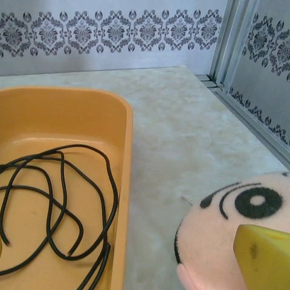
how far do I still have to push forward to be even with the orange tray located at (32, 118)
Give it in inches. Leave out the unit. 7.4
Work out how far left or right the orange tray located at (32, 118) is from the claw. Give it in inches. Leave out the unit. Use signs: + is right. -3.7
How far would the fingers have to move in a straight line to touch the pink plush doll located at (228, 211), in inches? Leave out the unit. 2.4
